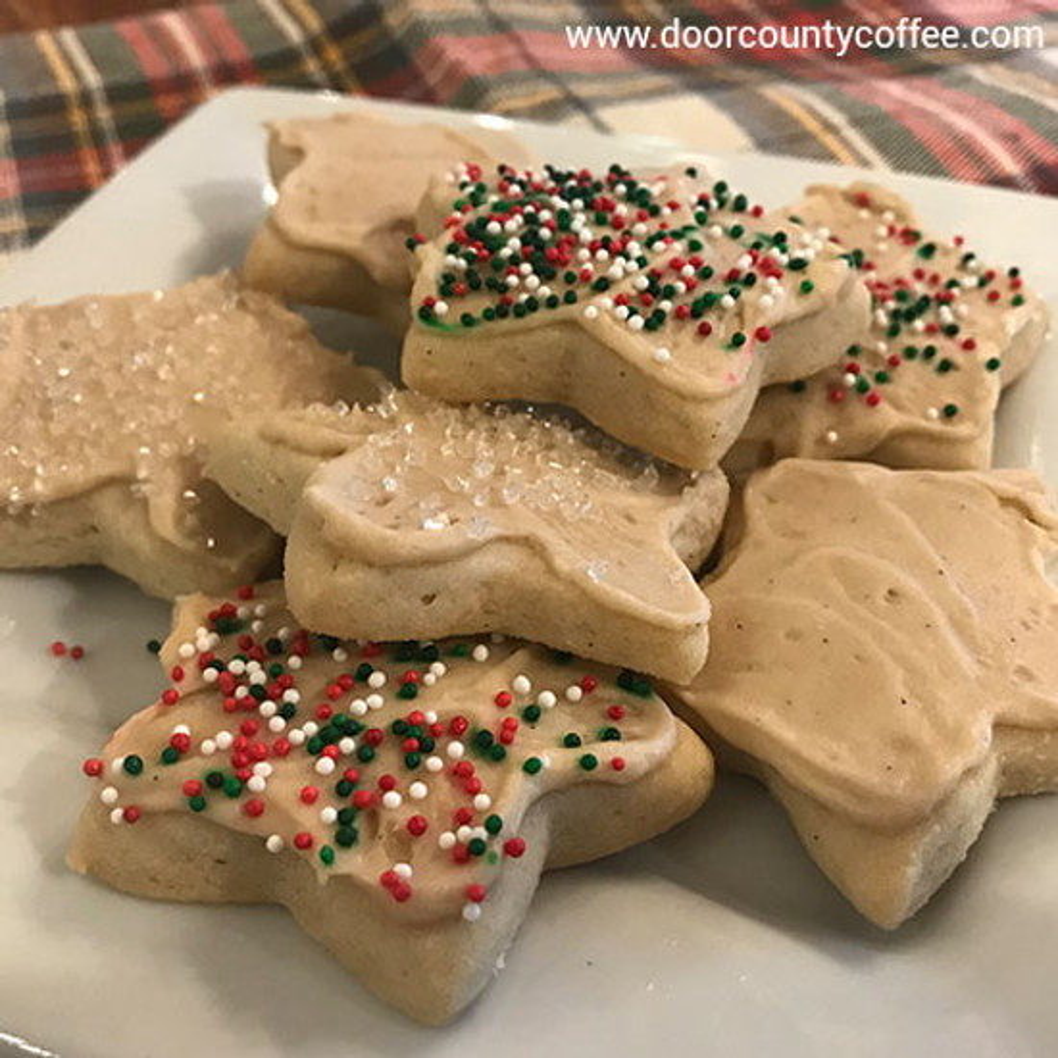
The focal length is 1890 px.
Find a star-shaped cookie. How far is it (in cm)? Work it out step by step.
Pixel: (379, 787)
Edges: (85, 770), (703, 799)
Size in the image = √((703 − 85)² + (799 − 770)²) = 619 px
Actual size ≈ 6.8 cm
Distance = focal length × actual size ÷ size in the image = 1890 × 6.8 ÷ 619 = 20.8 cm
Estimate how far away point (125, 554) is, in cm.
24.2
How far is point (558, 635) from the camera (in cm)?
21.8
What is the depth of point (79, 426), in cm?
24.7
